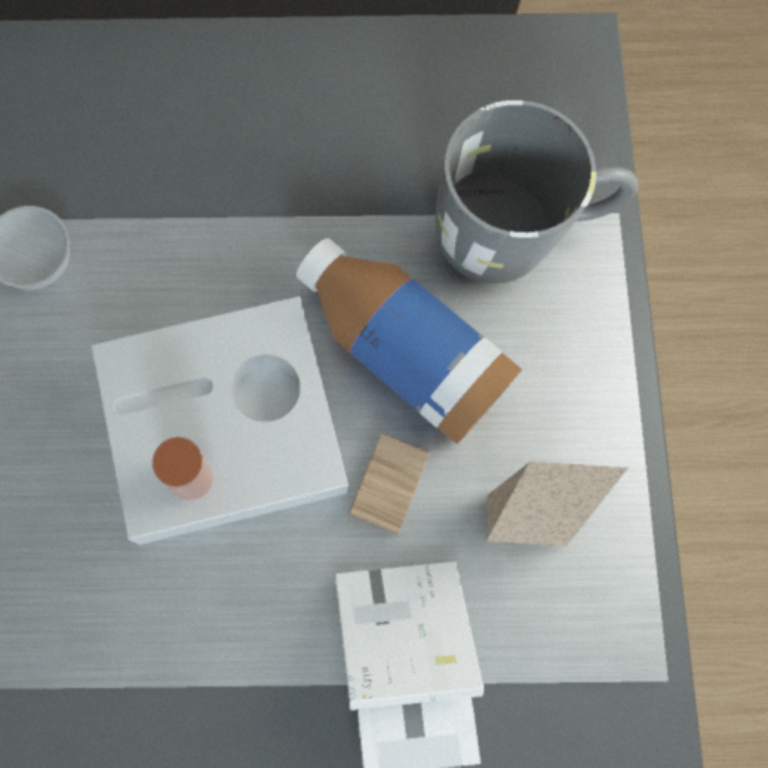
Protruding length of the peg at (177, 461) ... 5.2 cm
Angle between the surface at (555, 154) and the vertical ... 2 degrees
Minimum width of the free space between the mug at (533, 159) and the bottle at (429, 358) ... 3.1 cm
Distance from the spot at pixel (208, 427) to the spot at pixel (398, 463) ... 11.2 cm
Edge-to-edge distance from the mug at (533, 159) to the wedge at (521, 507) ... 12.7 cm
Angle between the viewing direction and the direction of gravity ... 15 degrees
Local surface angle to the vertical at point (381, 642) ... 61 degrees
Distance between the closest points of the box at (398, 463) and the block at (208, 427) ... 0.6 cm
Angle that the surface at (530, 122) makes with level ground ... 89 degrees
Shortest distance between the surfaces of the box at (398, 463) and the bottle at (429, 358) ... 1.4 cm
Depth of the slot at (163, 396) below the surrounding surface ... 0.5 cm
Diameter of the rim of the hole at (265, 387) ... 4.0 cm
